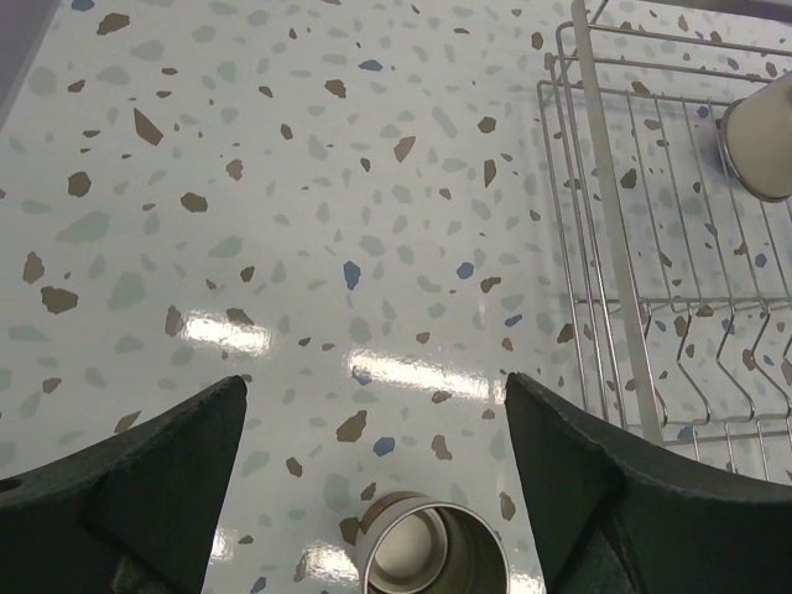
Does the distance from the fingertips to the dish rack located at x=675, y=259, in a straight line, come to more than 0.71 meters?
no
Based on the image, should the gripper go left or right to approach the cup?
right
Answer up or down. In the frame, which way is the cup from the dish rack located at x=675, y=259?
up
